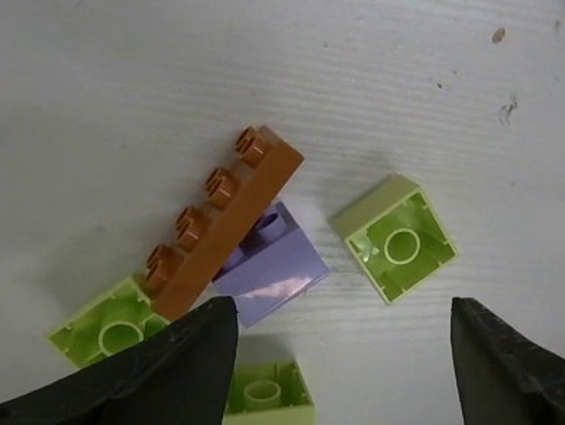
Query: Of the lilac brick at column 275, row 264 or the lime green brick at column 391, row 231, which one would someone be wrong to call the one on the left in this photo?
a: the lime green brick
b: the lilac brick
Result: a: the lime green brick
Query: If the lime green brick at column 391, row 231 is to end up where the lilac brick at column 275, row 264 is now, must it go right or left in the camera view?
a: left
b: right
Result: a: left
